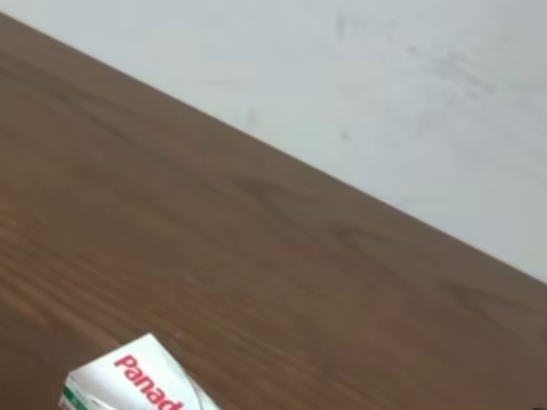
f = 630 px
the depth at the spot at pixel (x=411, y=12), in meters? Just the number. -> 0.545
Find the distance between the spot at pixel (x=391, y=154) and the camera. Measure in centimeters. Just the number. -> 60.1
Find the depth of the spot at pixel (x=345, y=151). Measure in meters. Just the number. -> 0.606
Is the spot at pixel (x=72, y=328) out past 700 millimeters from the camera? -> No
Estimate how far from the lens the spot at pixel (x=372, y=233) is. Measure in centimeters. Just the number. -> 55.9
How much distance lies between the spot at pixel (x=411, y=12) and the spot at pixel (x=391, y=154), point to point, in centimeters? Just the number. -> 12.8
